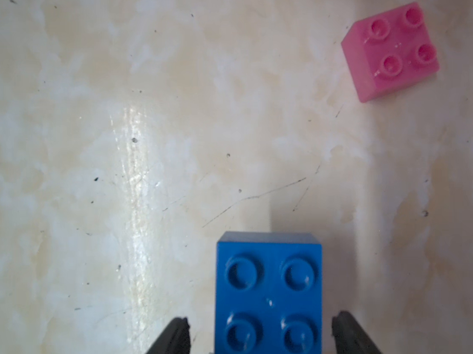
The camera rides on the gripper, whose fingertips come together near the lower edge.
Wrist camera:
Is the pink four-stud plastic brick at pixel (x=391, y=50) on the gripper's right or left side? right
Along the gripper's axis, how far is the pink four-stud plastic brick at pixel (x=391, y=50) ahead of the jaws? Still 7.4 cm.
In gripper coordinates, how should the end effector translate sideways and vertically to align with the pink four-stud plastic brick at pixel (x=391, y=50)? Shift 5.6 cm right and 7.6 cm up.
